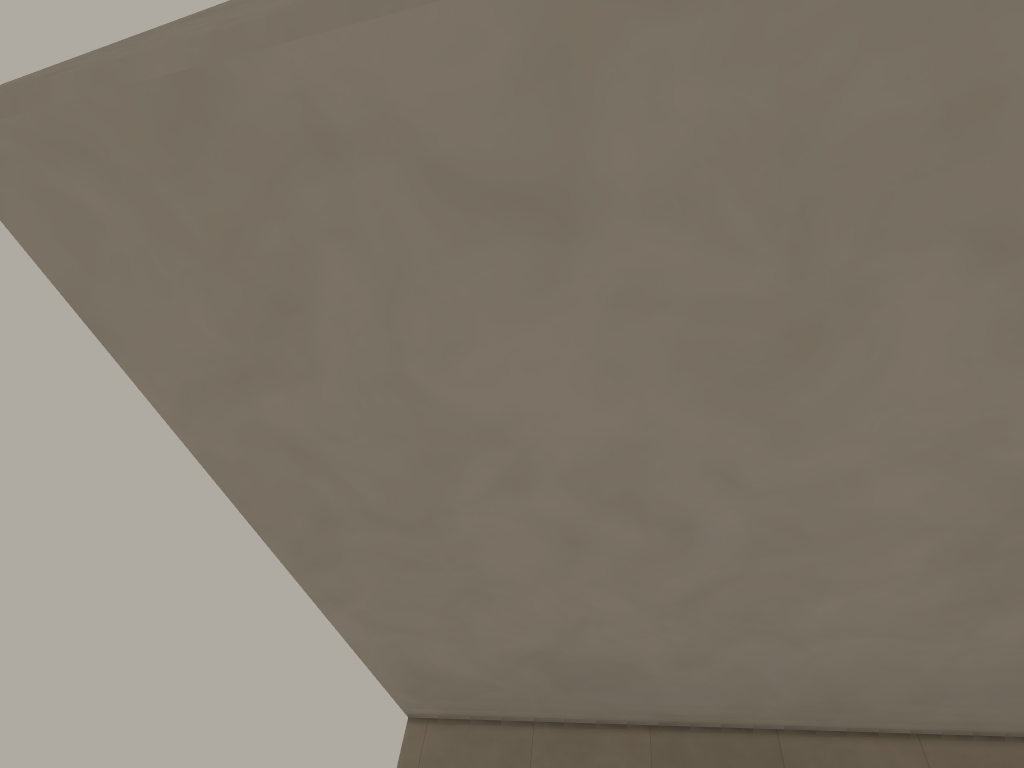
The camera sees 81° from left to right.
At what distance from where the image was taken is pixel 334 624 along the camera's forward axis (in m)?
2.27

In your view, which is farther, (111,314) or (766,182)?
(111,314)

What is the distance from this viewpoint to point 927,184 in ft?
3.25

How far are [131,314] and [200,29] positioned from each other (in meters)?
0.64

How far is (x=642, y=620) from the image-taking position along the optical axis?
1.99 meters

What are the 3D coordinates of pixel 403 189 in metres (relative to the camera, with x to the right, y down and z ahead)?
(-0.199, -0.356, 1.101)

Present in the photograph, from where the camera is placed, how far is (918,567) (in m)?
1.64

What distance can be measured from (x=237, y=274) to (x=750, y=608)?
1721mm

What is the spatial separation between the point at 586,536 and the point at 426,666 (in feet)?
3.69

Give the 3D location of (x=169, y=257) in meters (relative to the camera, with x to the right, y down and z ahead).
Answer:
(-0.717, -0.265, 1.260)

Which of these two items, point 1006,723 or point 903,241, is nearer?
point 903,241

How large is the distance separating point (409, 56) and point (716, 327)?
0.75 metres

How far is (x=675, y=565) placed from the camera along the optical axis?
1.77m

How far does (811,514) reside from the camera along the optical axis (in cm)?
155.2

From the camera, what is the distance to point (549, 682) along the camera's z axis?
7.803ft

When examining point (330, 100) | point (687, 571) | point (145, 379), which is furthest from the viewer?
point (687, 571)

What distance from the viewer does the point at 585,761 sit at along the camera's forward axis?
8.163 feet

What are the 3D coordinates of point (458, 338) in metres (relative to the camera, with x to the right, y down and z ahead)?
(-0.117, -0.099, 1.311)

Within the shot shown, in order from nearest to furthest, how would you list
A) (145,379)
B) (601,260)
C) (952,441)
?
(601,260) < (952,441) < (145,379)

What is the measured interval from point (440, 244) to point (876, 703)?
2.28 metres

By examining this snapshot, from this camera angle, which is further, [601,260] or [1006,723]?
[1006,723]

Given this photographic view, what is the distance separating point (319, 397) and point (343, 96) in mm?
725

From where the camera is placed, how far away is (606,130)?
99.3cm
